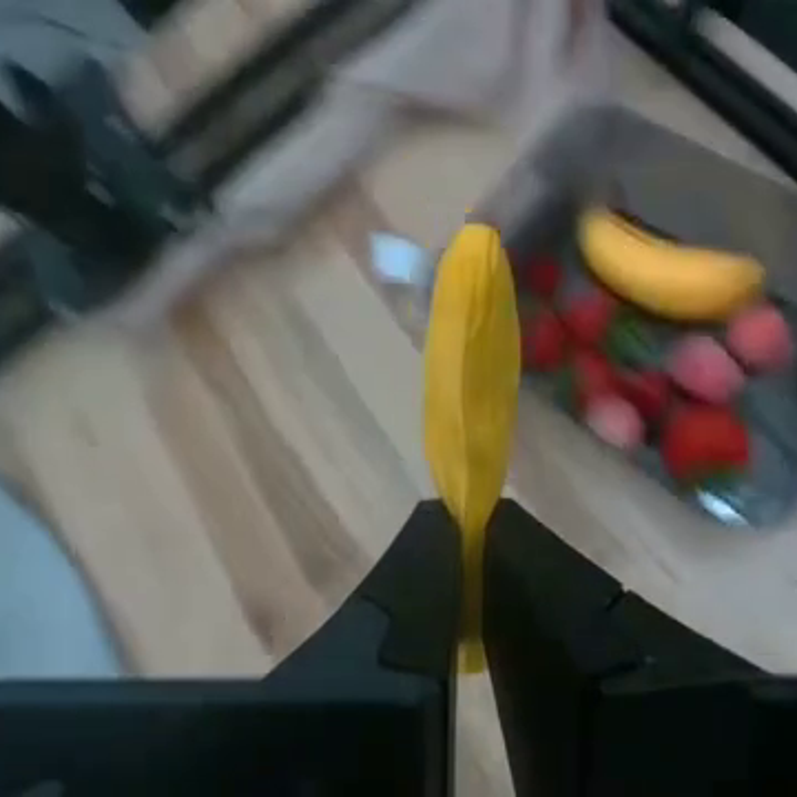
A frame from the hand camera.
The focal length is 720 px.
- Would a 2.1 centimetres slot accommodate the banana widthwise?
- No
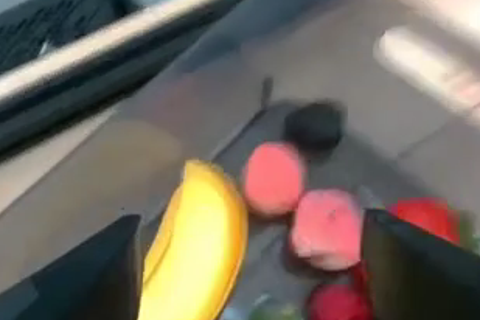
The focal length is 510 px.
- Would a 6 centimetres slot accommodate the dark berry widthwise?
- Yes
